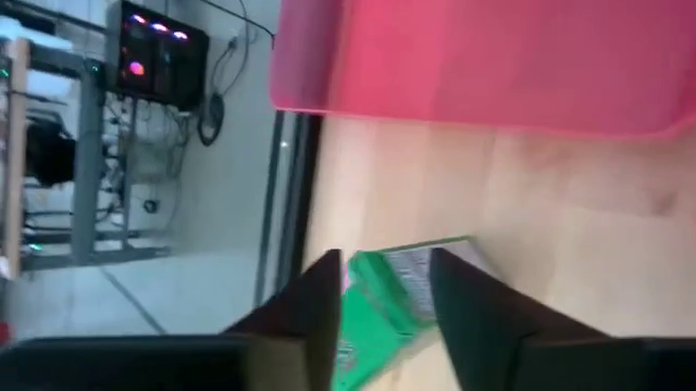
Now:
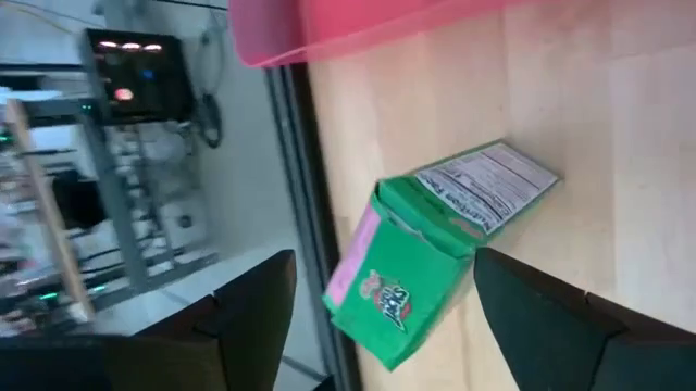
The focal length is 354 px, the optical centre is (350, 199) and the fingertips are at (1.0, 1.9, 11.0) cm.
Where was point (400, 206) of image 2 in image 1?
[370, 277]
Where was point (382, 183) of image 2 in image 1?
[360, 252]
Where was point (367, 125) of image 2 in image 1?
[359, 184]
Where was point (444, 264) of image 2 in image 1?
[389, 336]
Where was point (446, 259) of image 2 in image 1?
[392, 332]
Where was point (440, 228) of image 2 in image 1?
[395, 304]
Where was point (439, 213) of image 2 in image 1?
[398, 292]
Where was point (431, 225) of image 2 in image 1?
[389, 299]
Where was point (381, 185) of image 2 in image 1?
[359, 254]
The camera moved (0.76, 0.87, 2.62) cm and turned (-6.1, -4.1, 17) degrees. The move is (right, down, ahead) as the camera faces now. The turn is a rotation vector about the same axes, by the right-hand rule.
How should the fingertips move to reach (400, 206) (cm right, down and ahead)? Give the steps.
Same point in image 1: (370, 277)
Lens distortion: small
Corrected for the turn = (370, 277) rotated by (6.1, 4.1, -17) degrees = (411, 226)
Shift in y = 226 - 206 = 20 px
Pixels from centre = 226 - 199 = 27 px
Depth = (focal length × move down - pixels from centre × move ahead) / shift = (354 × 0.87 - 27 × 2.62) / 20 = (307.98 - 70.74) / 20 = 237.24 / 20 = 11.9 cm
Right of the camera = (x - centre x) × depth / focal length = (400 - 350) × 11.9 / 354 = 1.7 cm
Down from the camera = (y - centre y) × depth / focal length = (206 - 199) × 11.9 / 354 = 0.2 cm
From the fingertips = (right, down, depth) - fingertips = (1.7, 0.2, 11.9) - (1.0, 1.9, 11.0) = (0.7, -1.7, 0.9) cm
Would closing now pinch that exact spot? maybe
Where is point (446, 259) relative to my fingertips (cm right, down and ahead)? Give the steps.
Same point in image 1: (392, 332)
Lens distortion: small, but the shift is too small to rely on once the turn is undone
Estimated depth ≈ 10.4 cm
Right of the camera = (x - centre x) × depth / focal length = (446 - 350) × 10.4 / 354 = 2.8 cm
Down from the camera = (y - centre y) × depth / focal length = (259 - 199) × 10.4 / 354 = 1.8 cm
From the fingertips = (right, down, depth) - fingertips = (2.8, 1.8, 10.4) - (1.0, 1.9, 11.0) = (1.8, -0.1, -0.6) cm
Would closing now pinch that exact spot? yes
